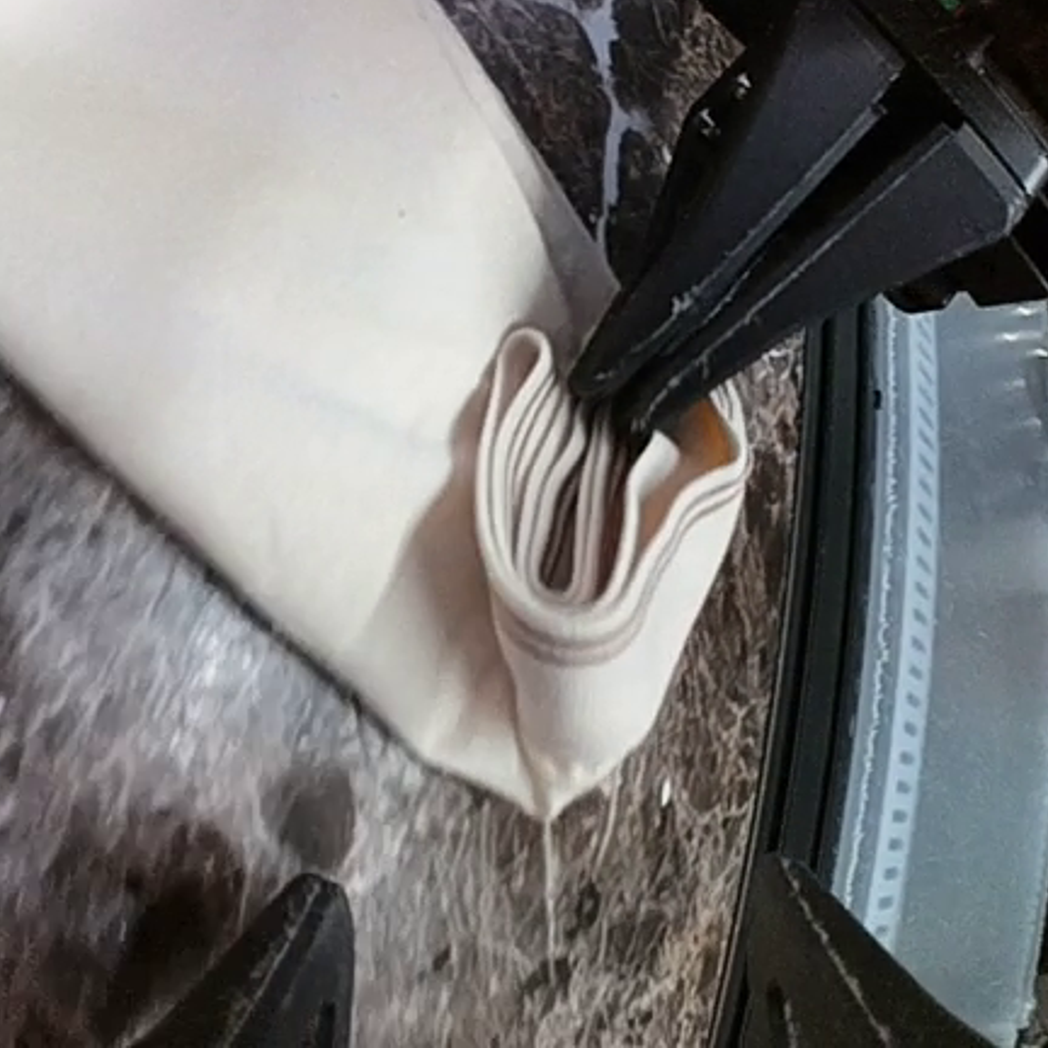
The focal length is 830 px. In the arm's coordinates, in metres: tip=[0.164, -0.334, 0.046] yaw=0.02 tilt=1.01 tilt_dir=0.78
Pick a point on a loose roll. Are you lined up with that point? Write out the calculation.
Loose roll: at (600, 520)
Going straight down, the gripper lands at: (366, 856)
Offset right in the picture ≈ 0.031 m
Offset up in the picture ≈ 0.053 m
Picture right, in the arm's axes = (cos(yaw), sin(yaw)) = (cos(0.02), sin(0.02)) = (1.000, 0.020)
Picture up, in the arm's axes = (-sin(yaw), cos(yaw)) = (-0.020, 1.000)
Move = offset right × picture right + offset up × picture up = 0.031 × (1.000, 0.020) + 0.053 × (-0.020, 1.000) = (0.030, 0.054) m
Target = tip + move = (0.164, -0.334) + (0.030, 0.054) = (0.194, -0.280) m
Distance to move = √(0.030² + 0.054²) = 0.062 m
Lined up (within 0.02 m)? 0.062 ≥ 0.02, so no
